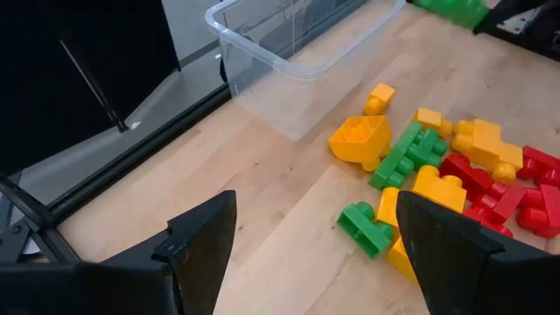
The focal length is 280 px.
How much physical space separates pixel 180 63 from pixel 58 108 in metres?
0.823

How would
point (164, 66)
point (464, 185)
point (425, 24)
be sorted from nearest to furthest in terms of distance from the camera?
point (464, 185), point (425, 24), point (164, 66)

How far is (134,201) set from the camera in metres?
0.376

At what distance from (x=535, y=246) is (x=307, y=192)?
11.79 inches

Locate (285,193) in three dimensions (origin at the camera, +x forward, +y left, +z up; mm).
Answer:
(389, -5, -46)

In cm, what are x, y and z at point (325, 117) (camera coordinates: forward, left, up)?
(47.4, -7.3, 7.1)

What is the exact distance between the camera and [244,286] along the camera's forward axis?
1.048 ft

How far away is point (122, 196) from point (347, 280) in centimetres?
30.9

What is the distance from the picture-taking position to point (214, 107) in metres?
0.474

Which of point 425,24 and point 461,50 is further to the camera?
point 425,24

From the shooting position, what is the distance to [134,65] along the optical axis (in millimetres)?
1500

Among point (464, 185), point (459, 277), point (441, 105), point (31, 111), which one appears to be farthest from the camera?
point (31, 111)

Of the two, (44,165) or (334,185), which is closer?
(334,185)

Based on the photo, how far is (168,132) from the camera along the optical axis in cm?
43.0

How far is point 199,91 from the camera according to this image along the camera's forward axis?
174.6 cm

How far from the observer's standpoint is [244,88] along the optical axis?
432mm

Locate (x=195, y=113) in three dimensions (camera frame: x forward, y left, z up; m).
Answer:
(0.454, 0.139, 0.076)

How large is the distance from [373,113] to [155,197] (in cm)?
35.4

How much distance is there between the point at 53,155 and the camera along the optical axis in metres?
1.417

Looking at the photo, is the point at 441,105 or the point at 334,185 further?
the point at 441,105

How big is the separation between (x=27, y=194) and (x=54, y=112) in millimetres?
1201

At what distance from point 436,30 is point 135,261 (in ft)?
2.503

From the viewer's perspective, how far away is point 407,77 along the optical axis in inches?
21.35
